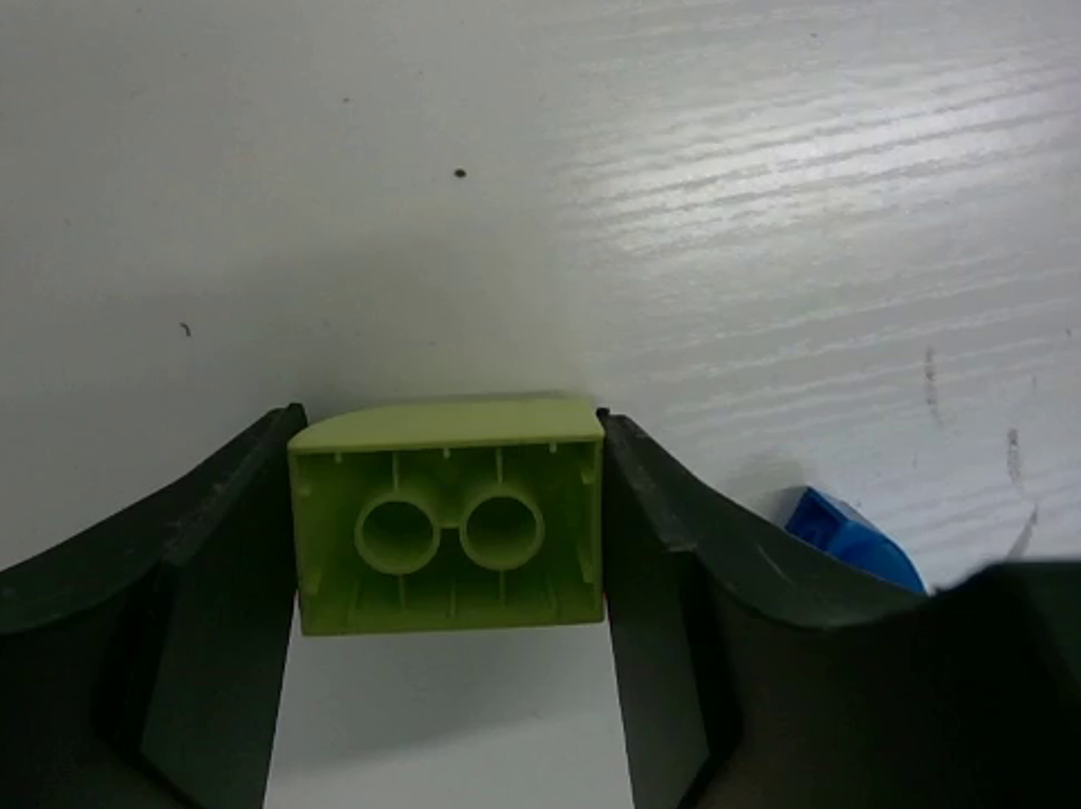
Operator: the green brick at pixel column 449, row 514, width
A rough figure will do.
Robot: 44 millimetres or so.
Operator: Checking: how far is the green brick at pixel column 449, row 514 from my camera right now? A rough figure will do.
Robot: Maybe 128 millimetres.
